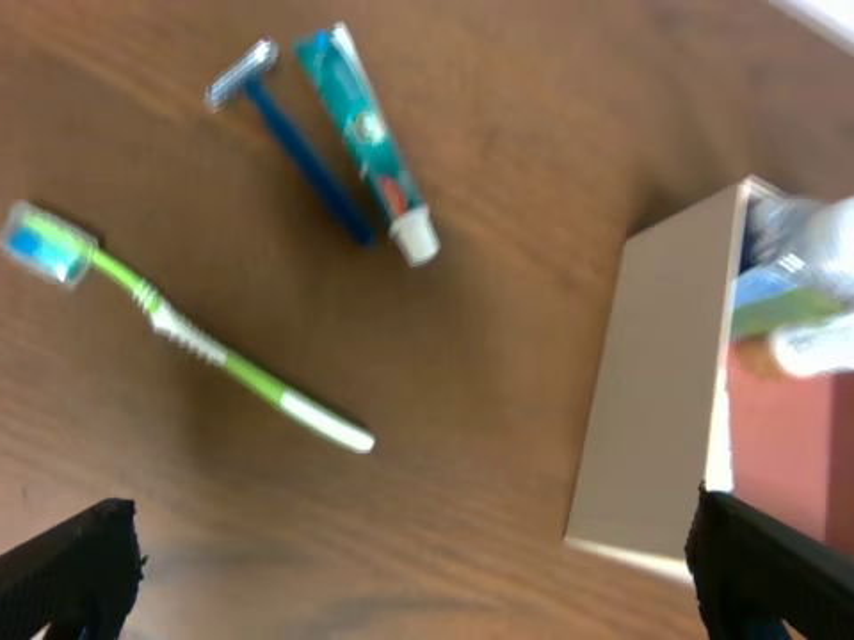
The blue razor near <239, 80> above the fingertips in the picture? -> Yes.
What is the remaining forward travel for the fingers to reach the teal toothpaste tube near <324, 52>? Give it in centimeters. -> 28.0cm along the approach axis.
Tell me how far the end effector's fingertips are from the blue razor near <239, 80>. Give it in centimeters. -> My estimate: 27.1cm.
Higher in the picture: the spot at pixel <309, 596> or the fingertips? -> The fingertips are higher in the picture.
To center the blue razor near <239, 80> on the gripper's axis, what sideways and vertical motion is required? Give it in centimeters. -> Shift 8.5cm to the left and 5.3cm up.
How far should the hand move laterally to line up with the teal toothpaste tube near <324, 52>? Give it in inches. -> 1.7in to the left, roughly.
